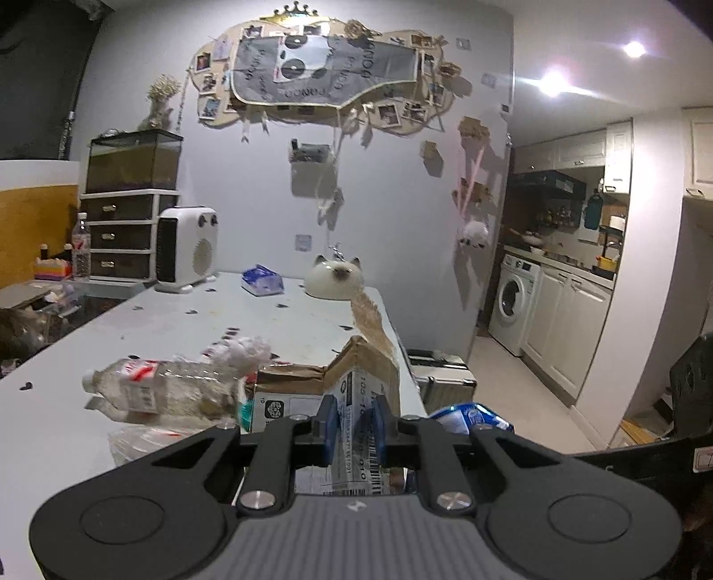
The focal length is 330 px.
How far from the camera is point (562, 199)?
2.59 meters

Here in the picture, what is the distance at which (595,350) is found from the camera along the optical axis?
168.2 centimetres

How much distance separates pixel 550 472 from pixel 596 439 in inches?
82.72

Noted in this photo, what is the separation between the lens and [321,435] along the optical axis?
100 mm

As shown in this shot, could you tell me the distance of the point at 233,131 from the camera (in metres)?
0.94

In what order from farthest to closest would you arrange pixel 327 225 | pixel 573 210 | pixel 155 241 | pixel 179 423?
pixel 573 210
pixel 327 225
pixel 155 241
pixel 179 423

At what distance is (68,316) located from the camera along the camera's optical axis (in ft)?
2.25

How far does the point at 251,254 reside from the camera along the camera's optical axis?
1.10 metres

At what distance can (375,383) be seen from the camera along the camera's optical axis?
14.4 centimetres

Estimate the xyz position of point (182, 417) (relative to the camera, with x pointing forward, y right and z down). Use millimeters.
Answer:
(372, -219, 115)

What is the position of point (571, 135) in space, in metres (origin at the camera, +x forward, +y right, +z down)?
(1.904, 1.712, -1.516)

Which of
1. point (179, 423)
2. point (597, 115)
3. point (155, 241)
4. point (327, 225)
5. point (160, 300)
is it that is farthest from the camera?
point (597, 115)

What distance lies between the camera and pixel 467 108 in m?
0.93

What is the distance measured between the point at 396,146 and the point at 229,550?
45.18 inches

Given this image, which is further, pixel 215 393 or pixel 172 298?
pixel 172 298

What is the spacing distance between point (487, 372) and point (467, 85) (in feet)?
6.46

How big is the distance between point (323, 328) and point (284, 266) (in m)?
0.47

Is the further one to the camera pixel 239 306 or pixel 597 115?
pixel 597 115

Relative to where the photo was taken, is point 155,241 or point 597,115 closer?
point 155,241

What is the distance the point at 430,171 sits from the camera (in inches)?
40.08

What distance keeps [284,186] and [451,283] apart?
2.196ft

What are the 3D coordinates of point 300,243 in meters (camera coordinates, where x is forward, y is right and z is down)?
(1.094, -0.189, -0.280)

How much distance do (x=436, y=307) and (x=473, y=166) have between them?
52.5cm
